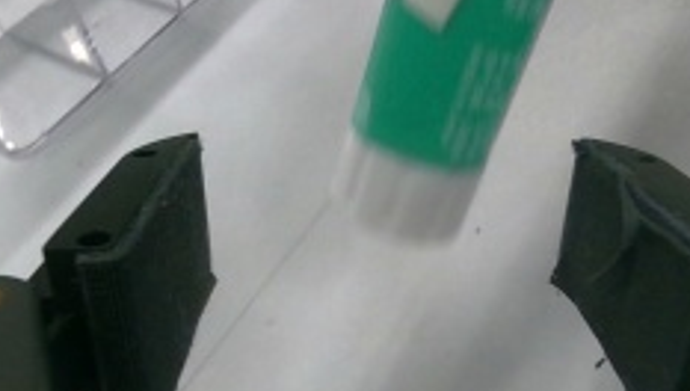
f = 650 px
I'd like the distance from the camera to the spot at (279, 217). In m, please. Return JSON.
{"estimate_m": 0.191}
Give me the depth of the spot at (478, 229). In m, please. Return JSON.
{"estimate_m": 0.184}
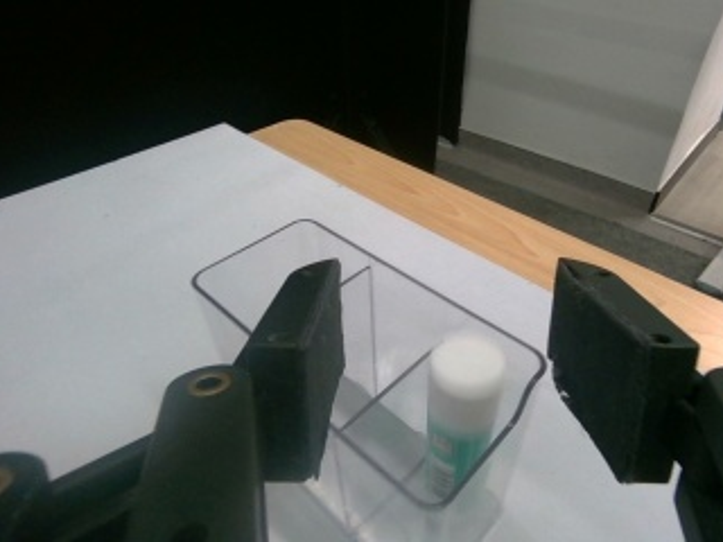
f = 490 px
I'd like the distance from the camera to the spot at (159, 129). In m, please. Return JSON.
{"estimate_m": 0.956}
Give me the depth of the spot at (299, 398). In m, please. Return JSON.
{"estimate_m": 0.074}
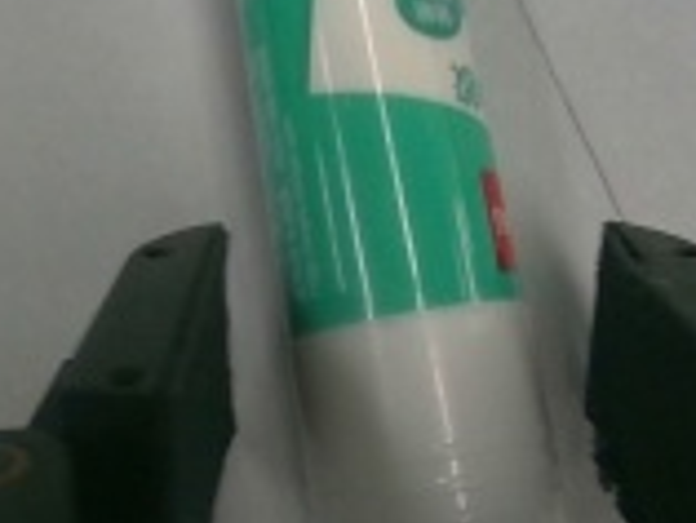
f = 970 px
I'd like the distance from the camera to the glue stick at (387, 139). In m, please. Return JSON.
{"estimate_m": 0.091}
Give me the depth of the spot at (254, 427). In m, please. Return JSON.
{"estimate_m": 0.114}
